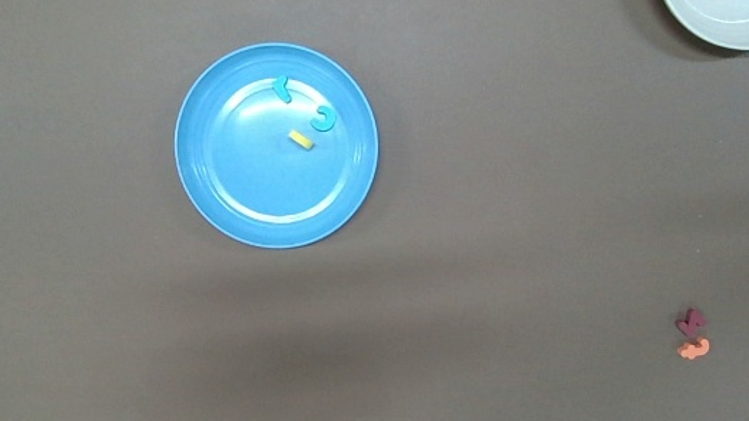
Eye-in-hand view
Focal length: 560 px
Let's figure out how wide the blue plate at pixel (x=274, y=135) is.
Approximately 197 mm.

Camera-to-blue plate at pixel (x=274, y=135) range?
Approximately 553 mm.

